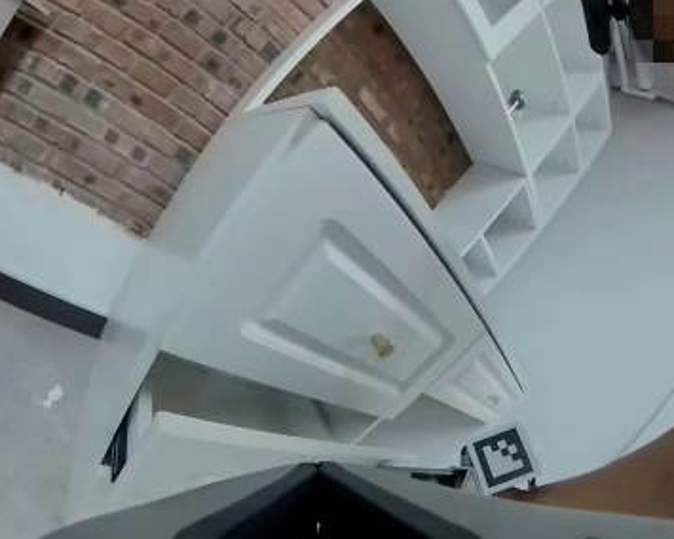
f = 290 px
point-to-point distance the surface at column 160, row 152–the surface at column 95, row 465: 28.5 inches
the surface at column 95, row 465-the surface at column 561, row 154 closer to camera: the surface at column 95, row 465
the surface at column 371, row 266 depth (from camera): 10.4 inches
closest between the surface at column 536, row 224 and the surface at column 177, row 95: the surface at column 177, row 95
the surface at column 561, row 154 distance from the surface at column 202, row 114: 51.0 inches
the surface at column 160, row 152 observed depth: 26.5 inches
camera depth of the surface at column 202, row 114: 27.0 inches
